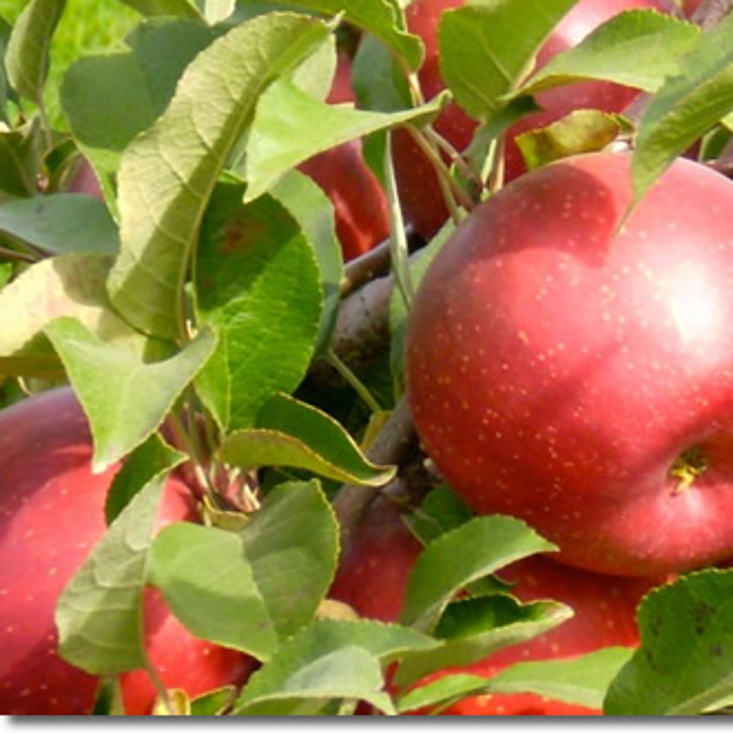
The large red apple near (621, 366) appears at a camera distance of 53.4 centimeters.
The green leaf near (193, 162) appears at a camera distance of 55.1 centimeters.
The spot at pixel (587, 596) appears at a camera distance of 57.0 centimeters.
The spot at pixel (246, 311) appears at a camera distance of 57.2 centimeters.
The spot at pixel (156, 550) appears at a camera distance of 52.5 centimeters.
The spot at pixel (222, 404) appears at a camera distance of 56.6 centimeters.
